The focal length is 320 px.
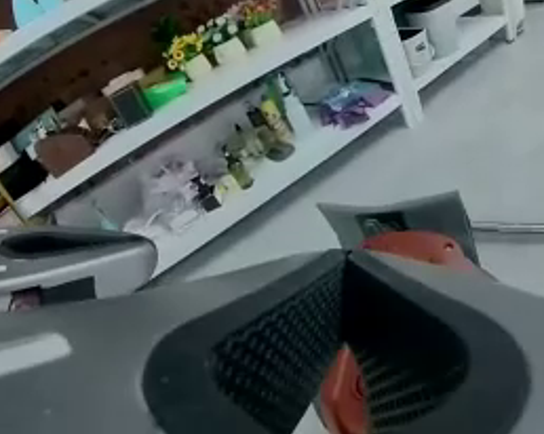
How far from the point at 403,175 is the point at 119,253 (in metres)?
1.080

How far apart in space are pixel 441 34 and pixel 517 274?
42.37 inches

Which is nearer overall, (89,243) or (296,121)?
(89,243)

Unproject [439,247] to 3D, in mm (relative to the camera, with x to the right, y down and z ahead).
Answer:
(207, 48, 378)

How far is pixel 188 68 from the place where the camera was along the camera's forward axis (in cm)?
109.4

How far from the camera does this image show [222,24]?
1043 mm

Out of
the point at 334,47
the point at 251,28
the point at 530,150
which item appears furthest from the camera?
the point at 334,47

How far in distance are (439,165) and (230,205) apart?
0.768 meters

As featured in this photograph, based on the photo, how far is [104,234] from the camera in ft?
0.683

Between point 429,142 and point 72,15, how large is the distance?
1.289 m

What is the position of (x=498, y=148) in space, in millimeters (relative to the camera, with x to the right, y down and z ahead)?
(790, -199, 924)

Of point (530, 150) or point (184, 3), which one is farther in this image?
point (184, 3)

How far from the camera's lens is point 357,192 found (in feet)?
3.824

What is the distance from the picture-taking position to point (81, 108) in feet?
3.672

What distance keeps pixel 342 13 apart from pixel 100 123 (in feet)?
3.146

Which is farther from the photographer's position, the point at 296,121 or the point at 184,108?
the point at 296,121

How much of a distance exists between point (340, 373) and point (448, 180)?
848mm

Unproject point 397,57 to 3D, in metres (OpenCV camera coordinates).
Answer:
(0.491, -0.622, 1.088)

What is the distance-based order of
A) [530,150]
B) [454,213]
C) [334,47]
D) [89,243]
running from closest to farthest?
[89,243] < [454,213] < [530,150] < [334,47]

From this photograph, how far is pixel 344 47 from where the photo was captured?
156.3 centimetres

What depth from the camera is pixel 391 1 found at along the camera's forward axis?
3.172 ft

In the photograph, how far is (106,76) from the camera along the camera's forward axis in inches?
52.48

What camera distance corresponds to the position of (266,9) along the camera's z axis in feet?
3.420
